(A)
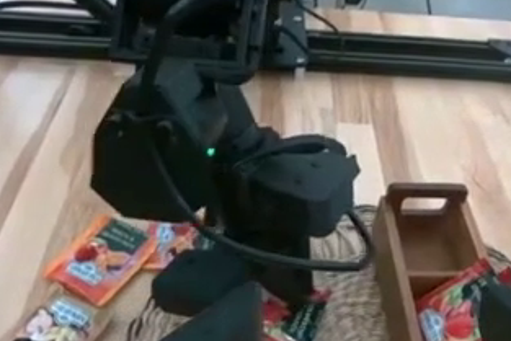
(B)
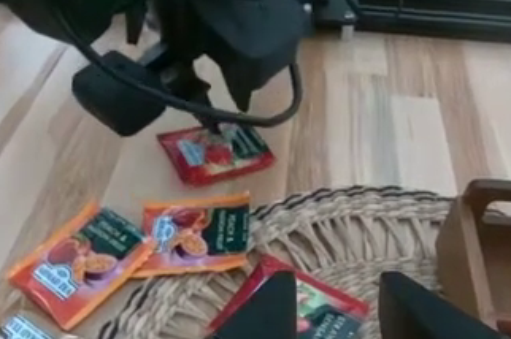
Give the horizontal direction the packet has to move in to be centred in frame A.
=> Right.
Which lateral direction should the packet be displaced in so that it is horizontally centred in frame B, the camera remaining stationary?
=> Right.
